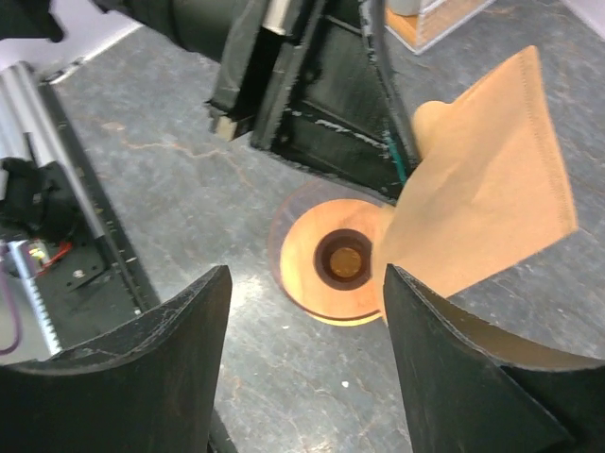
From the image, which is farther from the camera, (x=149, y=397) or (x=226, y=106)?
(x=226, y=106)

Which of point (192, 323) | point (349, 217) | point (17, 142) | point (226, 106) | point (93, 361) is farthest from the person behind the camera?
point (17, 142)

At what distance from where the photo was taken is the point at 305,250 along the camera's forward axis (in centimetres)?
38.6

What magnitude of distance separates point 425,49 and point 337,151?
48.4cm

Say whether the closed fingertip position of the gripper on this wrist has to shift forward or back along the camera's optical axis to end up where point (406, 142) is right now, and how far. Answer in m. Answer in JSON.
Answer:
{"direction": "forward", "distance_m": 0.025}

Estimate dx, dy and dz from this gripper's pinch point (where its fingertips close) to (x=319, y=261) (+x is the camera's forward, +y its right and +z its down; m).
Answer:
(0.234, 0.015, 0.015)

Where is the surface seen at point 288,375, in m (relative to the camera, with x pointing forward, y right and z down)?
(0.496, -0.016, 0.181)

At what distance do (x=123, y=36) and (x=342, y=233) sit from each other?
548 millimetres

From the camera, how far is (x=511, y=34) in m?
0.570

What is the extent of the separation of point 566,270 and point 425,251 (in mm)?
399

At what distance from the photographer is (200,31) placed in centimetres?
16.9

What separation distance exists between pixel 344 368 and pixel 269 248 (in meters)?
0.178

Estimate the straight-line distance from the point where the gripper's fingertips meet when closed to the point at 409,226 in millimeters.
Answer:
59

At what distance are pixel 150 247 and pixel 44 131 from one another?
27.5cm

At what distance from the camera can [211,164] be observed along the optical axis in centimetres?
58.7

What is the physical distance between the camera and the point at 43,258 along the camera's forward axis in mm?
579

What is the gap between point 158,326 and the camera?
0.303 feet

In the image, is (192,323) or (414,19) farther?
(414,19)

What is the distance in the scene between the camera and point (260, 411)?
0.490m

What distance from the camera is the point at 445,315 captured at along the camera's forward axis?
96 mm

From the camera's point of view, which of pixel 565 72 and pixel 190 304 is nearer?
pixel 190 304

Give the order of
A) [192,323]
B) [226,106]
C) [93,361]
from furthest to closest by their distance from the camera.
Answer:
[226,106] > [192,323] > [93,361]

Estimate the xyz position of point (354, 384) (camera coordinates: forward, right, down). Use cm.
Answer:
(48.2, 6.2, 18.8)

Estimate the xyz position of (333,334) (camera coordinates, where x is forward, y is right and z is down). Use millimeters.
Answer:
(500, 38, 133)

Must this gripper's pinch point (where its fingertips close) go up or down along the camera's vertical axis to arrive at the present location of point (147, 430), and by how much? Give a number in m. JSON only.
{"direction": "down", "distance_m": 0.018}

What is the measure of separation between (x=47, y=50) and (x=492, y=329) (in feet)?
2.727

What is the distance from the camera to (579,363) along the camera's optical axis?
2.45 inches
